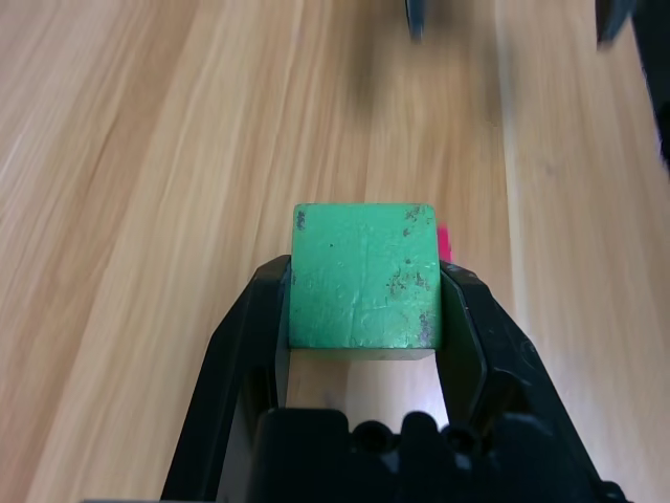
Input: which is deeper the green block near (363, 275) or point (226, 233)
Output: point (226, 233)
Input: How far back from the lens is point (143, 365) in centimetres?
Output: about 20.8 centimeters
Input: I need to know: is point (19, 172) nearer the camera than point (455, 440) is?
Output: no
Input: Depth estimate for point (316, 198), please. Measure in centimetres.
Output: about 24.2 centimeters
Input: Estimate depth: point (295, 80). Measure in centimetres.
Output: about 28.0 centimeters
